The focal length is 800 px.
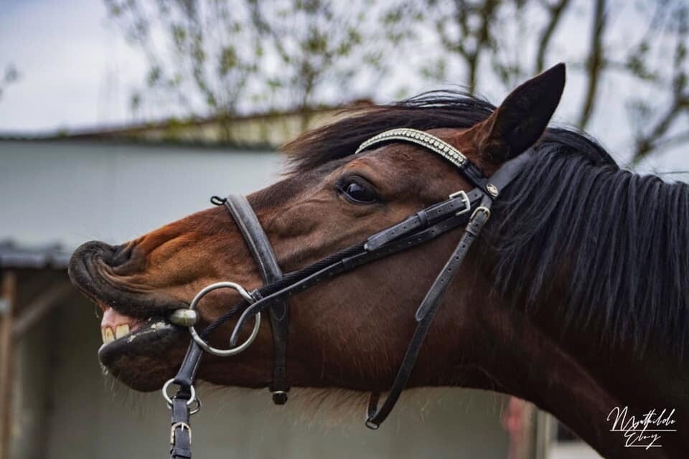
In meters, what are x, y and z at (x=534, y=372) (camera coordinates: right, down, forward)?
(0.55, 0.41, 2.32)

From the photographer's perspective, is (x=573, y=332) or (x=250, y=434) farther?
(x=250, y=434)

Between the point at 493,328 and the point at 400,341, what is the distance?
0.27 meters

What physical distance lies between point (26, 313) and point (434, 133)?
742 cm

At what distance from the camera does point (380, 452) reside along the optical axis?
10.5 metres

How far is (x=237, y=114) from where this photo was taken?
37.3ft

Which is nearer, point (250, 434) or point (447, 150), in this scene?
point (447, 150)

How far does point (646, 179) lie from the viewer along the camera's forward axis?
237cm

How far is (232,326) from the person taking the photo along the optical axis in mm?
2254

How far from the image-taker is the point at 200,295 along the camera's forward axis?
221cm

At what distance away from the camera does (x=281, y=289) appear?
2248 mm

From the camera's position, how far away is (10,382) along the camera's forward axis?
8.44m

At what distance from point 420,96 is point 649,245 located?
0.92 meters

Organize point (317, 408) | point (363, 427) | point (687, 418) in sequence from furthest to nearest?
1. point (363, 427)
2. point (317, 408)
3. point (687, 418)

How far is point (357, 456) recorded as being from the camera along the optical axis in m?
10.5

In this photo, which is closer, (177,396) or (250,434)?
(177,396)

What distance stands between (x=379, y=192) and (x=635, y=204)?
2.39 ft

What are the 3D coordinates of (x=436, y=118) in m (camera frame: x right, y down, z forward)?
(0.30, -0.36, 2.61)

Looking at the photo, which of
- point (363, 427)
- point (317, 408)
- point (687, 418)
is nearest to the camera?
point (687, 418)

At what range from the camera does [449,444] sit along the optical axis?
10.6 metres

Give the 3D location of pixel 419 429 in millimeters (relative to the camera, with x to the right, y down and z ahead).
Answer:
(984, 2633, 10547)

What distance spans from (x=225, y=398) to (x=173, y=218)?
23.0 ft

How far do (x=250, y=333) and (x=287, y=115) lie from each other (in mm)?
9066
